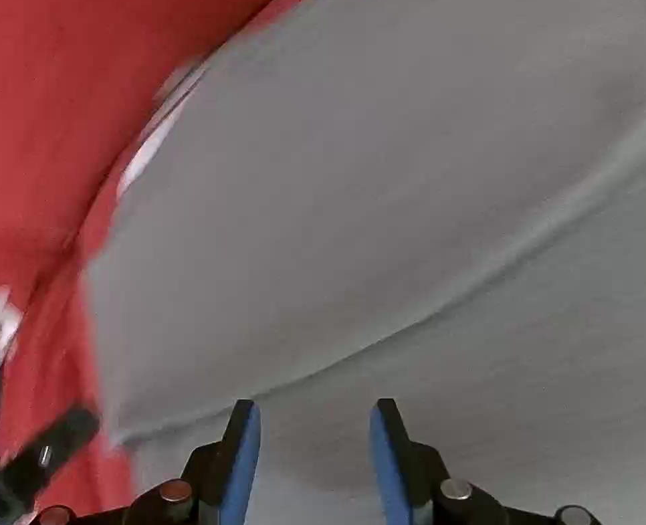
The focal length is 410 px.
Please tell me the depth of the grey garment at <524, 187> as seen from the camera. Roughly is fine.
Answer:
12cm
From the camera's point of view, is the spot at <479, 93> or the red cover at <9, 53> farther away?
Answer:
the red cover at <9, 53>
Along the viewing direction, how far away is the spot at <163, 230>? Roughly is fine.
Answer:
24cm
distance camera the spot at <611, 206>
Roughly is fine.
Answer:
10cm
